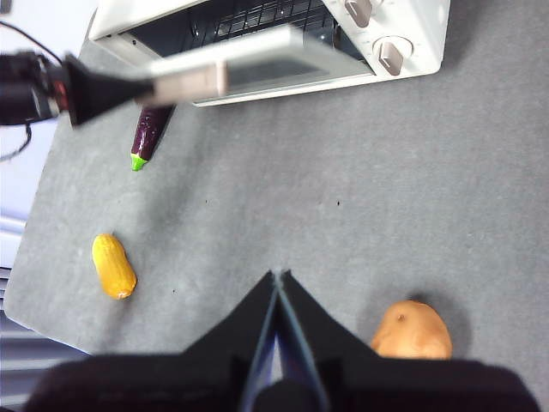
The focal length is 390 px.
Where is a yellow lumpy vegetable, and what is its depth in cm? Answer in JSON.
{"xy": [113, 266], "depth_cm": 60.3}
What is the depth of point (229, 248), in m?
0.526
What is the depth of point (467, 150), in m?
0.383
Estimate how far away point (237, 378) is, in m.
0.061
